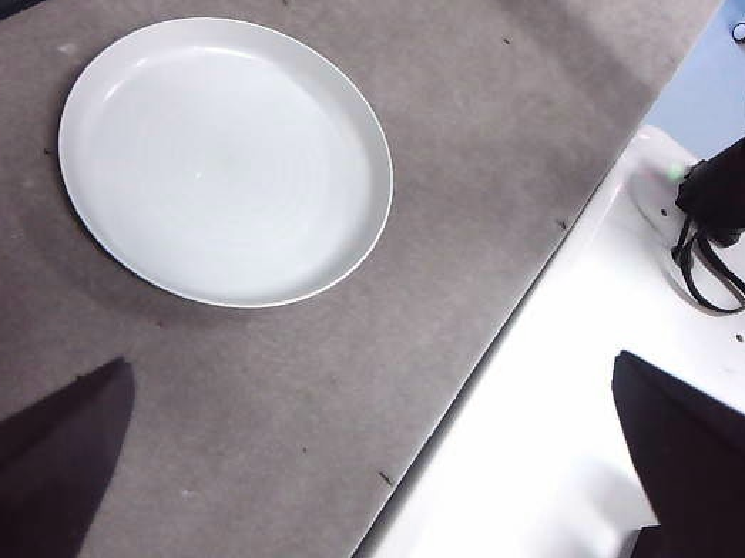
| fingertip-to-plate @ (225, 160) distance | 11 in |
